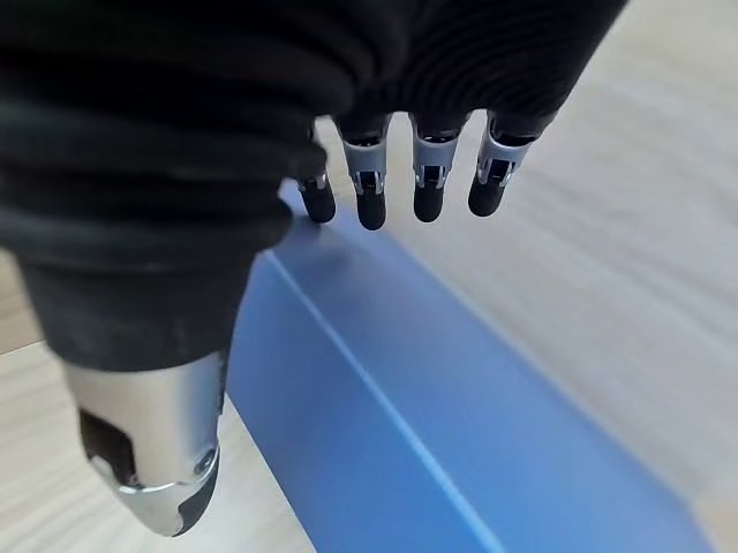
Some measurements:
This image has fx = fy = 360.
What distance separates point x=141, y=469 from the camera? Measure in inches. Looks like 2.8 inches.
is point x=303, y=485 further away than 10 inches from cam no
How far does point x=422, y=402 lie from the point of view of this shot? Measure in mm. 107 millimetres.
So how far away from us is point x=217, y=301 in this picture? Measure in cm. Its depth is about 6.0 centimetres.
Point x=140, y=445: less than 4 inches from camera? yes
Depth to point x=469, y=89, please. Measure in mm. About 75 millimetres.
